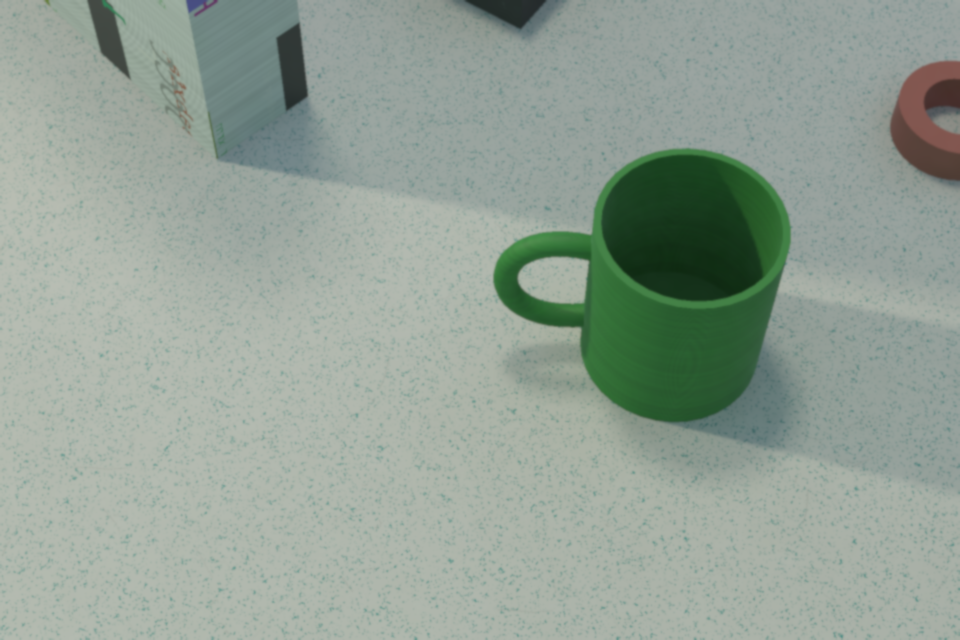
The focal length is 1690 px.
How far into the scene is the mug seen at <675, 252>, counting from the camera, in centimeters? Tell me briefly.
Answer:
Roughly 70.3 cm from the viewpoint.
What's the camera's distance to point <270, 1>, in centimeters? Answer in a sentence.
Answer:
It's roughly 70.5 cm from the lens.
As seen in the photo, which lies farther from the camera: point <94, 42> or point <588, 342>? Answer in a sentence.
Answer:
It's point <94, 42>.
